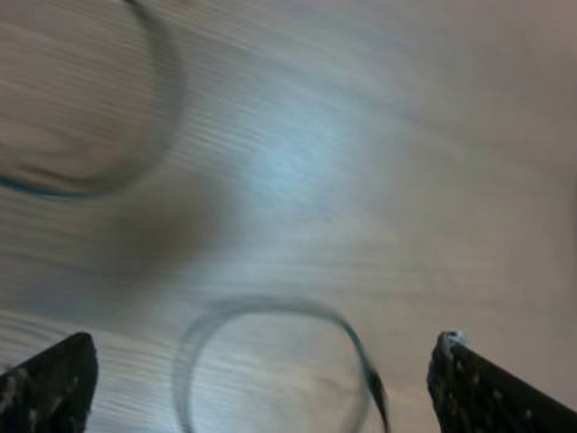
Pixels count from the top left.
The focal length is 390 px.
I'd like the distance from the camera to the spot at (540,373). Measure in centimetres. Leave out the unit.
36.2
Depth estimate for the spot at (423,118), please. Measure in centimetres. Leave out the unit.
29.1
How far from the camera would you say the spot at (497,285) is? Measure in centimetres. Leave out the unit.
33.3
Tell me the distance from the camera to the spot at (162,377). Measure in centimetres. Leave out the unit.
28.2
